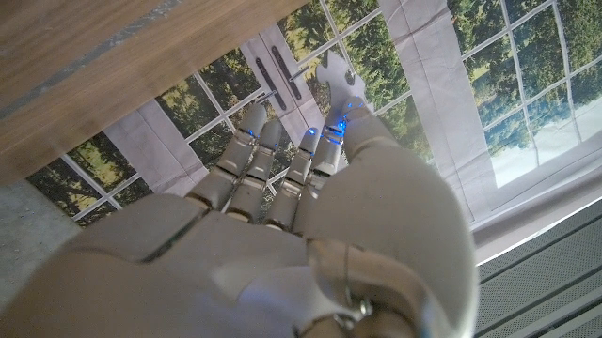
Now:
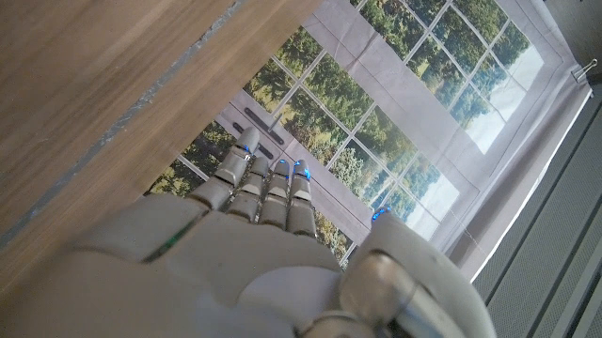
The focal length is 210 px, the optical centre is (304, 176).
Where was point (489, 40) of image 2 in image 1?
[574, 67]
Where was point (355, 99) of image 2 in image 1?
[390, 80]
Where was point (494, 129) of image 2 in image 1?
[522, 167]
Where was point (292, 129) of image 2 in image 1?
[313, 87]
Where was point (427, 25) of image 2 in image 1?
[510, 21]
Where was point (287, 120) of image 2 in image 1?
[311, 76]
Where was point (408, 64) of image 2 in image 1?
[466, 61]
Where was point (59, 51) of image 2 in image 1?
out of view
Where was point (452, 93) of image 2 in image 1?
[498, 113]
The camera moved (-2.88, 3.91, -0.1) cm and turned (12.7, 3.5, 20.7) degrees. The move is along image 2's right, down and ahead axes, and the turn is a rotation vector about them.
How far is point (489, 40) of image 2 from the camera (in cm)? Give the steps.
Same point in image 1: (574, 67)
Lens distortion: small, but non-square pixels can throw off triangulation
Depth by eye ≈ 68.7 cm
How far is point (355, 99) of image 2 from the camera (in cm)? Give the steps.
Same point in image 1: (390, 80)
Lens distortion: small, but non-square pixels can throw off triangulation
Depth by eye ≈ 59.7 cm
